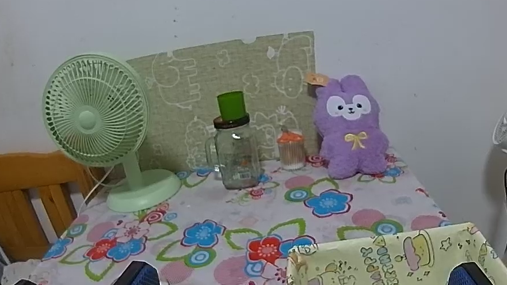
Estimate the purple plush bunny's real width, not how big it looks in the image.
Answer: The purple plush bunny: about 12.2 cm.
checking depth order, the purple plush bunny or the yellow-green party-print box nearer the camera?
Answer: That would be the yellow-green party-print box.
